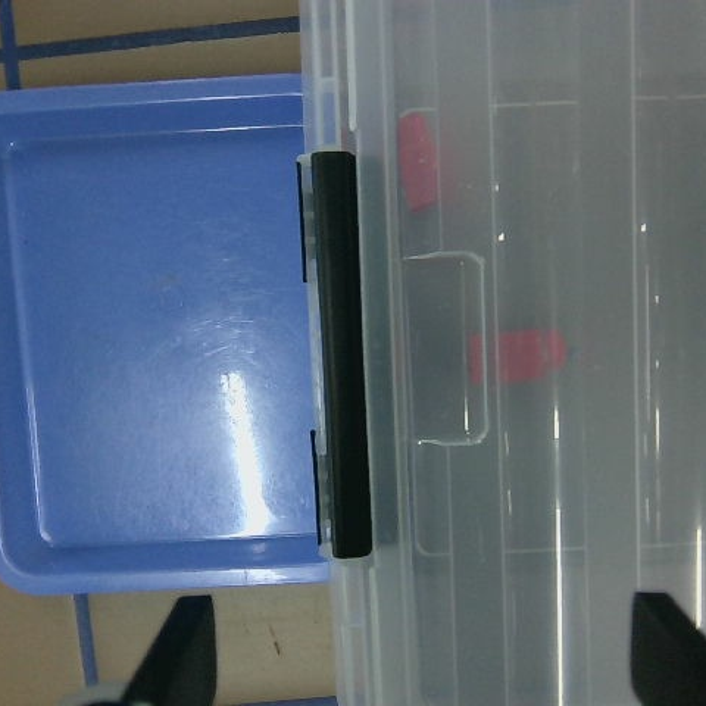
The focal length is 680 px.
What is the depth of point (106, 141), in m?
0.458
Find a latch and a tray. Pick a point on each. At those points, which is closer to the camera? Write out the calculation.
Latch: pixel (343, 352), depth ~ 29.7 cm
Tray: pixel (152, 322), depth ~ 46.8 cm
Comparison: 29.7 < 46.8
Answer: latch
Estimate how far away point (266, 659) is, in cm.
48.9
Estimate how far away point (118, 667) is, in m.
0.491
